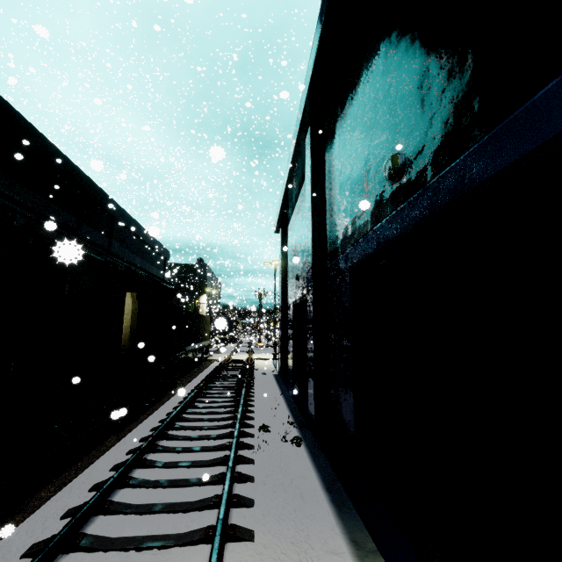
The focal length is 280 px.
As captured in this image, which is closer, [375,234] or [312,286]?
[375,234]

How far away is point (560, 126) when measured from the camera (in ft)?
7.12

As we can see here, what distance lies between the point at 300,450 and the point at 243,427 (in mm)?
2002

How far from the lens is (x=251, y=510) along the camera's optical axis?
4617mm

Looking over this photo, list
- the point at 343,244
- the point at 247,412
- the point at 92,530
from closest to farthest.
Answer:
the point at 92,530 → the point at 343,244 → the point at 247,412

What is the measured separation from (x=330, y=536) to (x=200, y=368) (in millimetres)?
18653

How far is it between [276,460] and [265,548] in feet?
9.06

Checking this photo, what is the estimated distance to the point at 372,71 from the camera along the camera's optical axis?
18.8ft

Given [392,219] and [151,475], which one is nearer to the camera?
[392,219]

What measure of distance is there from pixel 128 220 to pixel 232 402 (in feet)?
50.5

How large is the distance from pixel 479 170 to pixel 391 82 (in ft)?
10.0

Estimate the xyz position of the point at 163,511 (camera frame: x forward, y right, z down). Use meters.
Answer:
(4.56, -1.90, 3.74)

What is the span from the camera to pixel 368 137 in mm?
5891

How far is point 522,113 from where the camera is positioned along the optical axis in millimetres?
2480

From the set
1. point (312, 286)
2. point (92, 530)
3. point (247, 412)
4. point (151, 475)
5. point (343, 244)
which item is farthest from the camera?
point (247, 412)

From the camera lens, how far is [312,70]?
7.68m

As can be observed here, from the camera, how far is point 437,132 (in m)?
3.64

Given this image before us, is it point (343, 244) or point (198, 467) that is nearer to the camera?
point (198, 467)

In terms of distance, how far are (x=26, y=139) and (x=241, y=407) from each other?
13106mm

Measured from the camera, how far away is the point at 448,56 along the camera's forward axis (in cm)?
347

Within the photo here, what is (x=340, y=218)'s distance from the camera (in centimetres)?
771

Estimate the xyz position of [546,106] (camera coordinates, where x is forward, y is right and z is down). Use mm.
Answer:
(2279, 2155, -1414)

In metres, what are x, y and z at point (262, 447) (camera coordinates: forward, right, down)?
(7.16, -0.48, 4.24)
